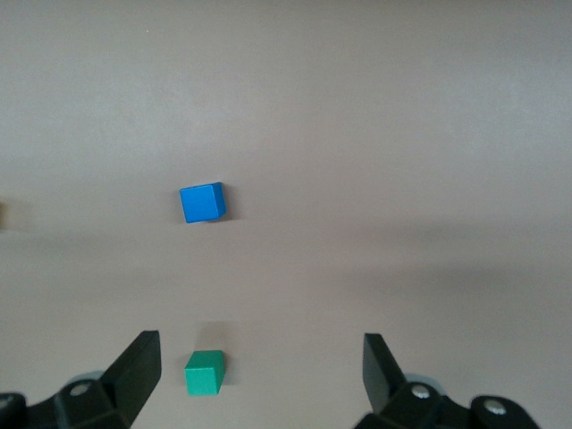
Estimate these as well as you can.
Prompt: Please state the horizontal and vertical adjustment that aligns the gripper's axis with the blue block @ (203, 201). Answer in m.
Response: Shift 0.107 m left and 0.042 m up.

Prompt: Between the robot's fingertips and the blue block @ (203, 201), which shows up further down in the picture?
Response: In the picture, the robot's fingertips appear further down.

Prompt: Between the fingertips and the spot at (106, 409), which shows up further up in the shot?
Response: The fingertips are further up in the shot.

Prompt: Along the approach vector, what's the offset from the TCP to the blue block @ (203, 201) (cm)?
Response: 33.6 cm more.

